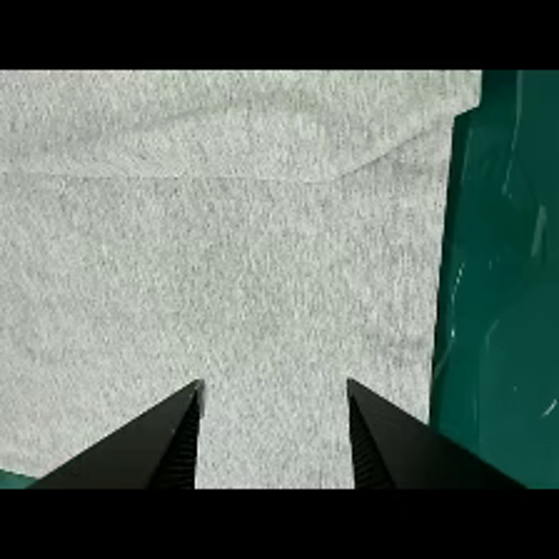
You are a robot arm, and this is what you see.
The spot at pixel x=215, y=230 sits 30 cm from the camera.
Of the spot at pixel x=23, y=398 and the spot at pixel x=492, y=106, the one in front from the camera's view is the spot at pixel x=492, y=106.
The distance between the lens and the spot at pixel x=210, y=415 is 34 cm.
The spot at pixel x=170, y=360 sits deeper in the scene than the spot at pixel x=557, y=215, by 9 cm.
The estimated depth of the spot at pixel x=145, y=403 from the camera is 35 cm.
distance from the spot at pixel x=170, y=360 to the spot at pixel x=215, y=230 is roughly 8 cm
